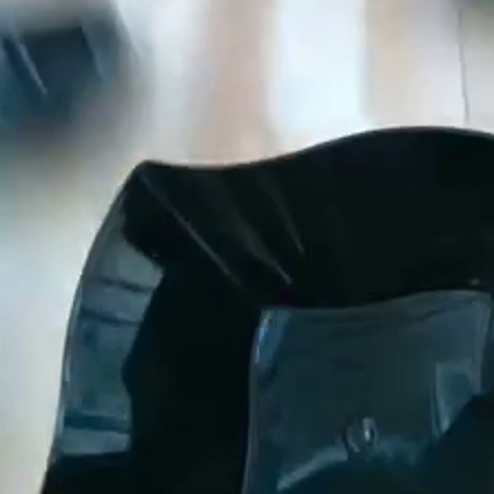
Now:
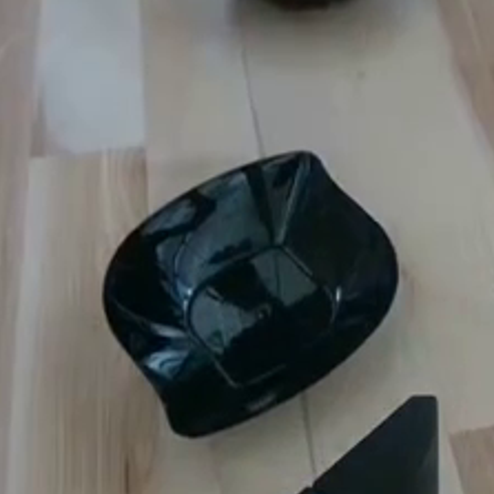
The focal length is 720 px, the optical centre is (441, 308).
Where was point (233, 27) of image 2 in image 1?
[455, 14]
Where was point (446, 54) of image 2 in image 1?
out of view
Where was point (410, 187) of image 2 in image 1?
out of view
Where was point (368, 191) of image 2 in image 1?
out of view
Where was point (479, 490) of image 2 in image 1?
out of view
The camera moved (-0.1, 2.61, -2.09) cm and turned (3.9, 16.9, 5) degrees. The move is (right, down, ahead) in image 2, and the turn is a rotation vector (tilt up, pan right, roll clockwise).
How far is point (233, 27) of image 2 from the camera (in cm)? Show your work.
In image 1: (455, 14)
Lens distortion: small
With the camera's turn undone = (455, 14) rotated by (-3.9, -16.9, -5) degrees = (215, 68)
Disparity in y = 68 - 27 = 41 px
Pixels from centre = 68 - 308 = -240 px
Depth = (focal length * move down - pixels from centre * move ahead) / disparity = (720 * 2.61 - (-240) * (-2.09)) / 41 = (1879.2 - 501.6) / 41 = 1377.6 / 41 = 33.6 cm
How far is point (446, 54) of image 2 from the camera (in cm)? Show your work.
In image 1: out of view, so can't triangulate
Depth ≈ 33.6 cm
